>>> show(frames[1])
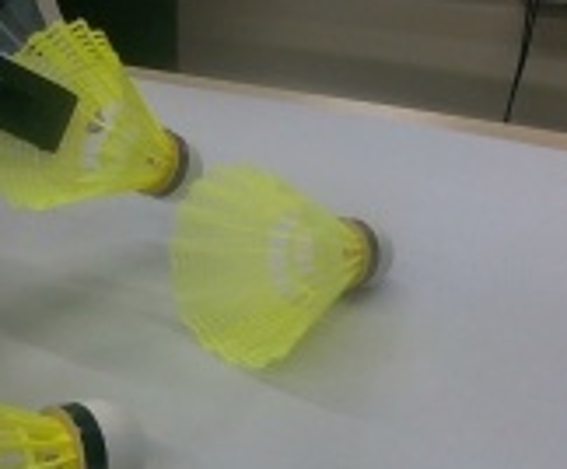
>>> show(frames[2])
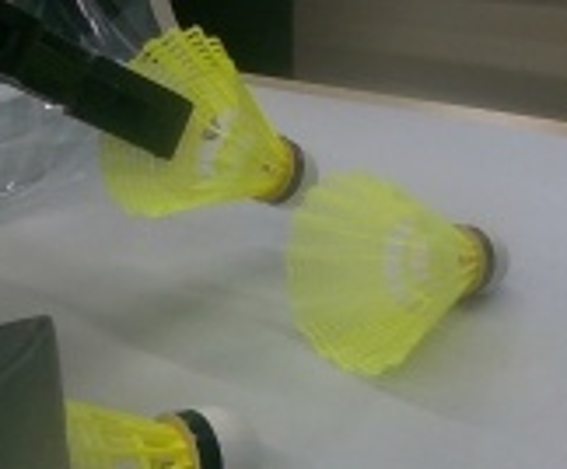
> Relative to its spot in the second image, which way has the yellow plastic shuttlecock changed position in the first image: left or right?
left
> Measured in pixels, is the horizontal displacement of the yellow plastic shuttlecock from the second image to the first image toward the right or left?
left
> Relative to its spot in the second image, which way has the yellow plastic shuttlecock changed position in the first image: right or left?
left
